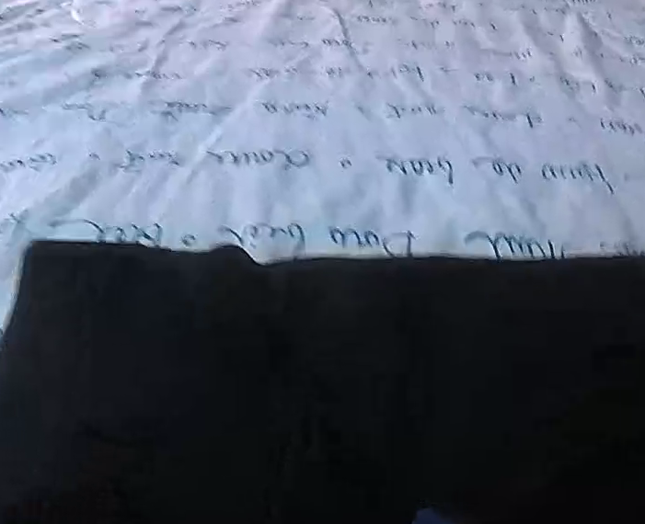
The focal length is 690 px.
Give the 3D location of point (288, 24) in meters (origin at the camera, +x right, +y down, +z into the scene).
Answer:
(-0.022, -0.191, 0.530)

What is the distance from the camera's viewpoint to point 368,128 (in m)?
0.365

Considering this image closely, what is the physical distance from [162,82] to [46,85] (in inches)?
3.23

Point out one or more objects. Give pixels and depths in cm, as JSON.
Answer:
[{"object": "pale blue bedspread", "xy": [209, 140], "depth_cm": 35.1}, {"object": "black pants", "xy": [347, 425], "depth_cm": 18.3}]

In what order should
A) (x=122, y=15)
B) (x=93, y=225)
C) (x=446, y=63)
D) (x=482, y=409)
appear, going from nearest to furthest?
(x=482, y=409), (x=93, y=225), (x=446, y=63), (x=122, y=15)

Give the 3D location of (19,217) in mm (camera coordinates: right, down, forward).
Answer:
(-136, -23, 292)

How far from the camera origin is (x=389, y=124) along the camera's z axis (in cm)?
36.9

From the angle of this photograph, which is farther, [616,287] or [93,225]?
[93,225]

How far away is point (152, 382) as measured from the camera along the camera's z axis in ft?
0.610

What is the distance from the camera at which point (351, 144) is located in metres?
0.348

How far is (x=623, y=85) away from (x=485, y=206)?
223 millimetres

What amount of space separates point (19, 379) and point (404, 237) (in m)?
0.160

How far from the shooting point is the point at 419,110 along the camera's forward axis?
15.18 inches

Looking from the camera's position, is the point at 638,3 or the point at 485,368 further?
the point at 638,3

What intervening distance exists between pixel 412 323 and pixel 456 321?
0.049 feet

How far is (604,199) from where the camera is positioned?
0.311m

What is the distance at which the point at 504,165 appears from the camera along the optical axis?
333 mm

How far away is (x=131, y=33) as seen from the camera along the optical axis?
527 mm
